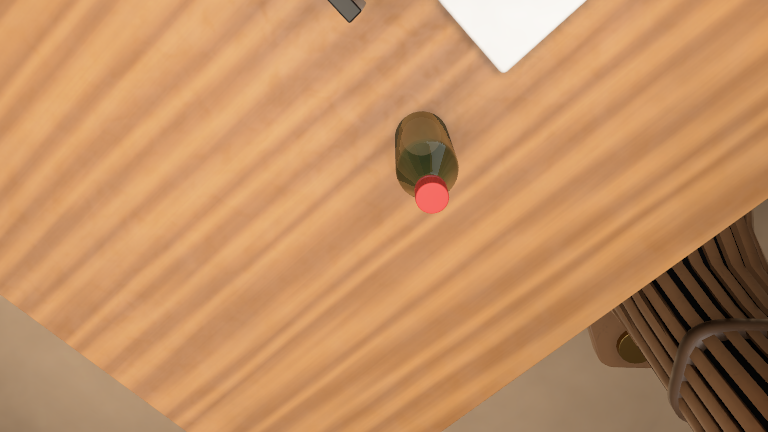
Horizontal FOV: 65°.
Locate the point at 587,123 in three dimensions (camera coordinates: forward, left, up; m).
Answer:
(0.763, -0.258, 0.117)

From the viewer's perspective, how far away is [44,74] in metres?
0.746

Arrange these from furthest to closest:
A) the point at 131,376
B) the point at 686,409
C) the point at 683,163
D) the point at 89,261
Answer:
1. the point at 686,409
2. the point at 131,376
3. the point at 89,261
4. the point at 683,163

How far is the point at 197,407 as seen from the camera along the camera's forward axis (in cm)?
94.4

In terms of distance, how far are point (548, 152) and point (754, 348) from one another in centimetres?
51.1

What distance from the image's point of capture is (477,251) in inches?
32.83

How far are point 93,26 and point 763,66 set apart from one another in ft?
2.670

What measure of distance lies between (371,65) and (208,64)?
0.200 meters

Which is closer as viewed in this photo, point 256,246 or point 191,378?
point 256,246

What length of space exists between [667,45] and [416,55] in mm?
303

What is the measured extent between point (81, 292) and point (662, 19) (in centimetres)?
85.3

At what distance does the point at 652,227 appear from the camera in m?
0.817

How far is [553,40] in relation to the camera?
724 millimetres

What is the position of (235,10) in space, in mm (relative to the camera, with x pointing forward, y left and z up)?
(715, 177, 244)

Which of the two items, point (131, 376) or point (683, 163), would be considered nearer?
point (683, 163)

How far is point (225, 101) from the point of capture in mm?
757

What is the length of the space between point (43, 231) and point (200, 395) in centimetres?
33.4

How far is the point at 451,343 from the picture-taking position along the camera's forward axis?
35.14 inches

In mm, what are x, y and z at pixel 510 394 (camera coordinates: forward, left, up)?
(1852, -390, -550)

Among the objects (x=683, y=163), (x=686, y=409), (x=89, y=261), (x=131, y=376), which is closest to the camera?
(x=683, y=163)

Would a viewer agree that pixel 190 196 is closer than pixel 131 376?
Yes

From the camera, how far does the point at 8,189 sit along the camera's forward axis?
806mm

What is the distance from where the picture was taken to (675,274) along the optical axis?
1147 mm
